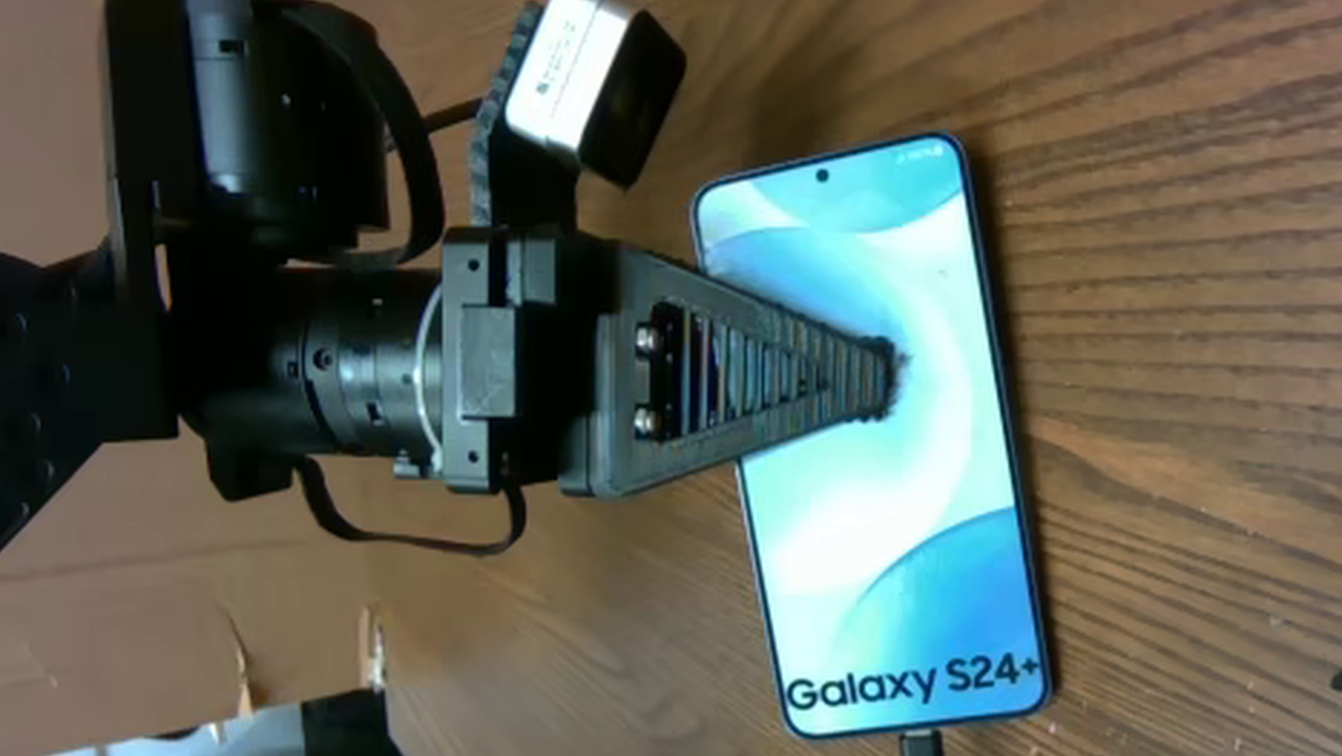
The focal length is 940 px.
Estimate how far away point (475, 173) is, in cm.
24.0
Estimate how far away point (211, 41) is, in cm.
23.7
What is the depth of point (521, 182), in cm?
24.8
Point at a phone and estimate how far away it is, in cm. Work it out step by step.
Position in the image: (840, 231)
Opposite edges: (823, 156), (925, 725)
Size in pixels = √((925 − 823)² + (725 − 156)²) = 578 px
Real size ≈ 15.6 cm
Distance from the camera = focal length × real size / size in pixels = 940 × 15.6 / 578 = 25.4 cm
